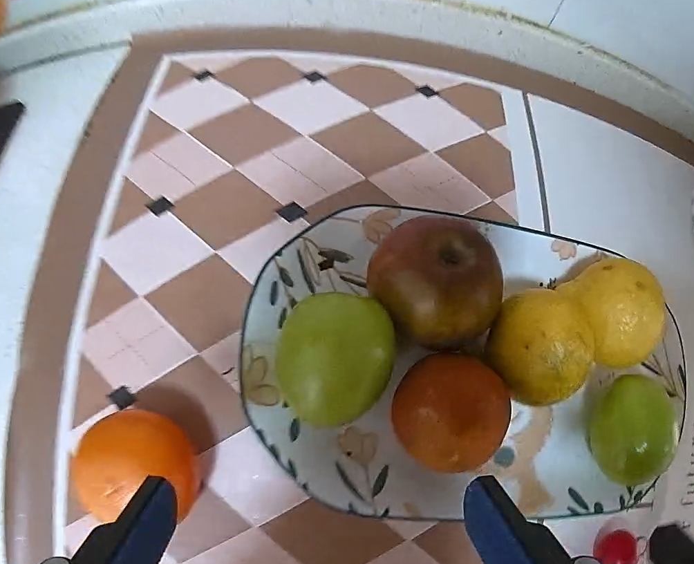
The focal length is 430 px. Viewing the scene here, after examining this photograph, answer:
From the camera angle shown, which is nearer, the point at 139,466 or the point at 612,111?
the point at 139,466

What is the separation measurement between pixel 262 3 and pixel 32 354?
0.31 meters

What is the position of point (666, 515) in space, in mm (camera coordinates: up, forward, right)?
(-153, 208, 241)

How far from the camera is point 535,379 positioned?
0.18 metres

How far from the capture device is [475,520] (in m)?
0.10

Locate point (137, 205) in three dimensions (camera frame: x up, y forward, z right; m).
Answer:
(0.054, 0.248, -0.132)

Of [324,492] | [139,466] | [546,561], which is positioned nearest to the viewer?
[546,561]

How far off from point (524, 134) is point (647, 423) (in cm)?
22.0

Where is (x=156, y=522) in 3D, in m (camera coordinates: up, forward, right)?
(-0.059, 0.086, -0.048)

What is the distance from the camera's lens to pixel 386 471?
0.20 metres

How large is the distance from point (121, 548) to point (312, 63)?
32.3cm

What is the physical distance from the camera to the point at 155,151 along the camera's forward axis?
26.2 cm

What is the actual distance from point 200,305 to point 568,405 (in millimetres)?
224

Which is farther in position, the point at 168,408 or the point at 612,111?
the point at 612,111

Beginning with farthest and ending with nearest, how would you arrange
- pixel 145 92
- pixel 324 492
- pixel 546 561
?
pixel 145 92 > pixel 324 492 > pixel 546 561

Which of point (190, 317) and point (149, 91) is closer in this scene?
point (190, 317)

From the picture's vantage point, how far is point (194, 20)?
294 millimetres

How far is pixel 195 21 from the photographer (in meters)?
0.29

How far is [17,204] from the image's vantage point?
24.4 cm

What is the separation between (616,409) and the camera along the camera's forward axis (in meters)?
0.18

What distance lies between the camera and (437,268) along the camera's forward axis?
17.7 centimetres

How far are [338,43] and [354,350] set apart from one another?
0.26 m

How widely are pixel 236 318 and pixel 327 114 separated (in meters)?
0.15
